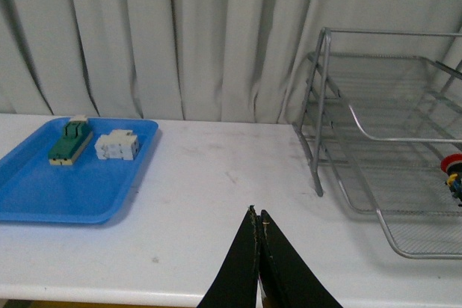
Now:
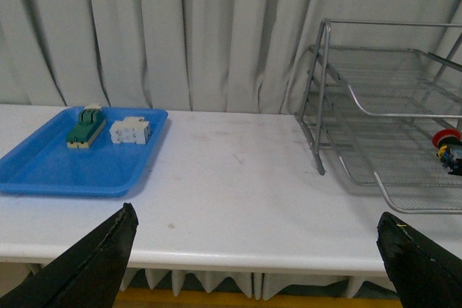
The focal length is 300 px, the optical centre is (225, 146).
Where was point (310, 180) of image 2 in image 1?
[308, 203]
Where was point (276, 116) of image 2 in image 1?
[274, 127]
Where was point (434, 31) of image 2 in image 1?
[442, 39]
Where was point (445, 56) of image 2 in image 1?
[454, 66]
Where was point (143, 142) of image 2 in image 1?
[130, 158]
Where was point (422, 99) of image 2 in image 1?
[428, 110]
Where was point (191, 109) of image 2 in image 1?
[184, 118]
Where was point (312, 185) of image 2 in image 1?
[309, 209]
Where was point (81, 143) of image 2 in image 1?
[65, 160]
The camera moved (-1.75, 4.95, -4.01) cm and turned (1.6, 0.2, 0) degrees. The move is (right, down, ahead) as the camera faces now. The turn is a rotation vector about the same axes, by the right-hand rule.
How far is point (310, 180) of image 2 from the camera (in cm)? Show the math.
Match in image 1: (308, 203)
Lens distortion: small
Corrected for the turn = (308, 203) rotated by (-1.6, -0.2, 0) degrees = (307, 212)
Shift in y = 212 - 180 = 32 px
Pixels from centre = 212 - 146 = 66 px
Depth = (focal length * move down - pixels from centre * move ahead) / shift = (300 * 4.95 - 66 * (-4.01)) / 32 = (1485 - (-264.66)) / 32 = 1749.66 / 32 = 54.7 cm
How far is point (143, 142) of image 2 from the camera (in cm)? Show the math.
Match in image 1: (130, 158)
Lens distortion: small
Corrected for the turn = (130, 158) rotated by (-1.6, -0.2, 0) degrees = (129, 166)
Shift in y = 166 - 142 = 24 px
Pixels from centre = 166 - 146 = 20 px
Depth = (focal length * move down - pixels from centre * move ahead) / shift = (300 * 4.95 - 20 * (-4.01)) / 24 = (1485 - (-80.2)) / 24 = 1565.2 / 24 = 65.2 cm
